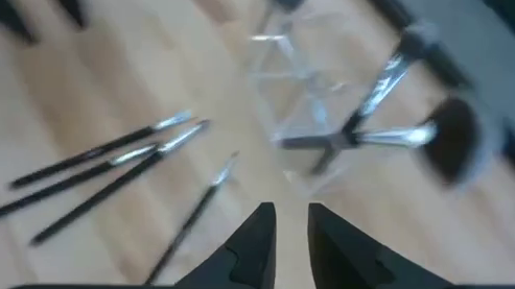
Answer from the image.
- Along the direction of approach, how far does the slim dark-handled brush near (x=178, y=142) lie ahead of the tips?
- 168 millimeters.
- is it lined up with the slim dark-handled brush near (x=178, y=142) within 39 millimeters or not
- No.
